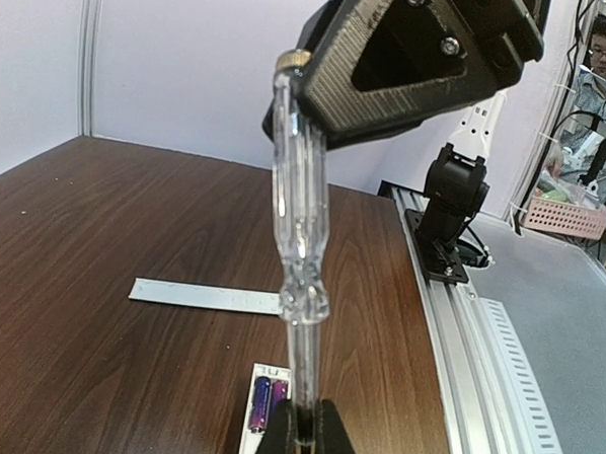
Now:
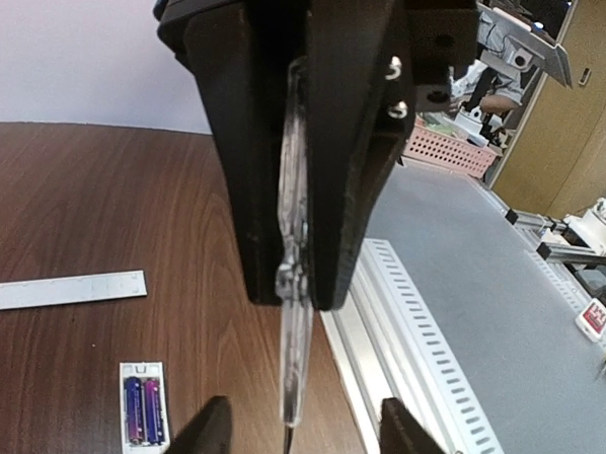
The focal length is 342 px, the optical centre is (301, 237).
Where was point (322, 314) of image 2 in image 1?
[436, 358]
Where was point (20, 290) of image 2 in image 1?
[165, 288]
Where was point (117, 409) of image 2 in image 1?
[242, 401]
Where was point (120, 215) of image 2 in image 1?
[263, 244]
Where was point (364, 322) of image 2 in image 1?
[472, 371]
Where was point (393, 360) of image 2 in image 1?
[493, 408]
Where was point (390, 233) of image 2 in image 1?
[504, 296]
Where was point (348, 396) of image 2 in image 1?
[448, 432]
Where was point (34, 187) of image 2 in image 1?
[184, 207]
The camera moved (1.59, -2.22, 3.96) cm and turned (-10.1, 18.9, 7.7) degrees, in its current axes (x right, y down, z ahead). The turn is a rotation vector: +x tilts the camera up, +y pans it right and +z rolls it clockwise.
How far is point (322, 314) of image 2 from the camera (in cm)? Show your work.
Match in image 1: (436, 358)
Lens distortion: too large to triangulate
Depth ≈ 31.3 cm
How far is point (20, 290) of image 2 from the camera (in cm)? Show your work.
Match in image 1: (165, 288)
Lens distortion: too large to triangulate
Depth ≈ 22.4 cm
